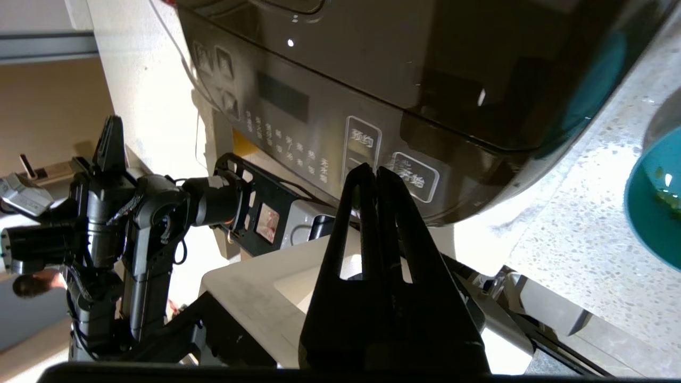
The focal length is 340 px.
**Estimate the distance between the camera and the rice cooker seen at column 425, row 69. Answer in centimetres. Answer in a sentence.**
The image puts the rice cooker seen at column 425, row 69 at a depth of 12.4 centimeters.

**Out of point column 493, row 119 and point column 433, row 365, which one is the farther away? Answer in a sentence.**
Comparing point column 433, row 365 and point column 493, row 119, the more distant object is point column 493, row 119.

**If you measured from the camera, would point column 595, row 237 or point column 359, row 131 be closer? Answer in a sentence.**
Comparing how far point column 595, row 237 and point column 359, row 131 are from the camera, the nearer is point column 359, row 131.

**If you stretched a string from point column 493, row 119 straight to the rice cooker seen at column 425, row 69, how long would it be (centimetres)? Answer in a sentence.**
The vector from point column 493, row 119 to the rice cooker seen at column 425, row 69 has a length of 3.0 centimeters.

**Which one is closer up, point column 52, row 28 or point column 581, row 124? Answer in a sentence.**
From the camera's viewpoint, the closer of point column 52, row 28 and point column 581, row 124 is point column 581, row 124.

